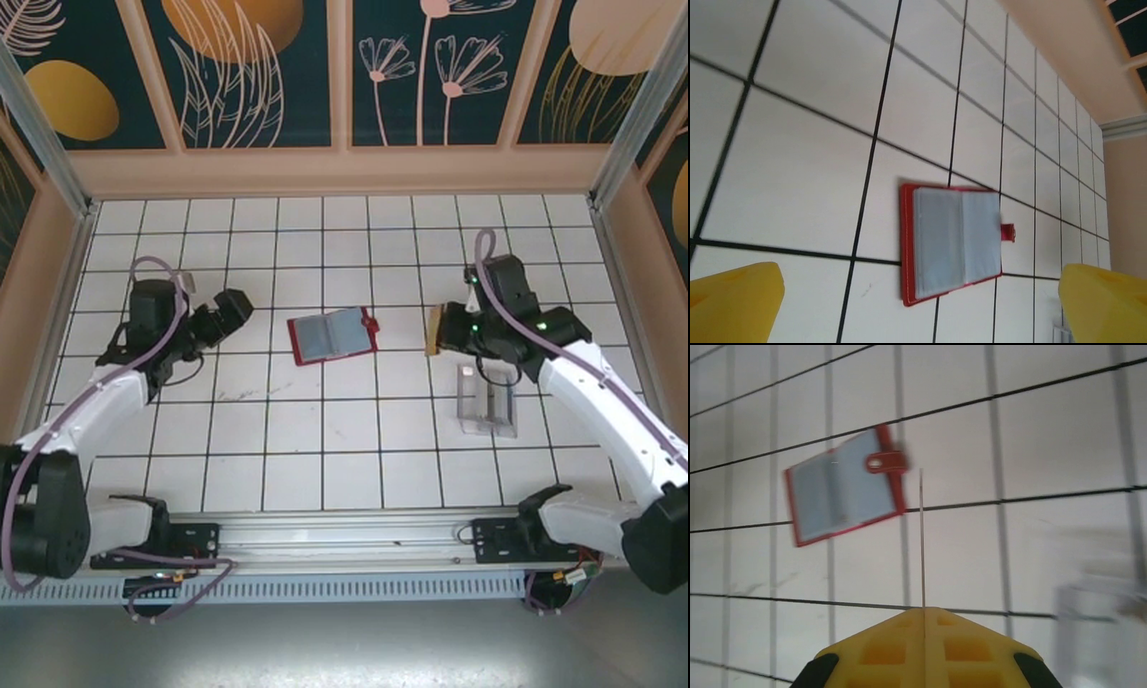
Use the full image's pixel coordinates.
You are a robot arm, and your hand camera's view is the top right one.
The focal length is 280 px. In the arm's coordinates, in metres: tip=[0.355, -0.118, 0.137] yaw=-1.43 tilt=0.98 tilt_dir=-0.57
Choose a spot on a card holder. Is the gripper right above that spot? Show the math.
Card holder: pixel (950, 243)
Spot straight below the gripper: (784, 256)
Error right in the image ≈ 0.152 m
Error up in the image ≈ 0.007 m
Image right, in the arm's axes = (cos(yaw), sin(yaw)) = (cos(-1.43), sin(-1.43)) = (0.140, -0.990)
Image up, in the arm's axes = (-sin(yaw), cos(yaw)) = (0.990, 0.140)
Move = error right × image right + error up × image up = 0.152 × (0.140, -0.990) + 0.007 × (0.990, 0.140) = (0.028, -0.149) m
Goal = tip + move = (0.355, -0.118) + (0.028, -0.149) = (0.383, -0.267) m
Distance to move = √(0.028² + (-0.149)²) = 0.152 m
Lined up (within 0.02 m)? 0.152 ≥ 0.02, so no
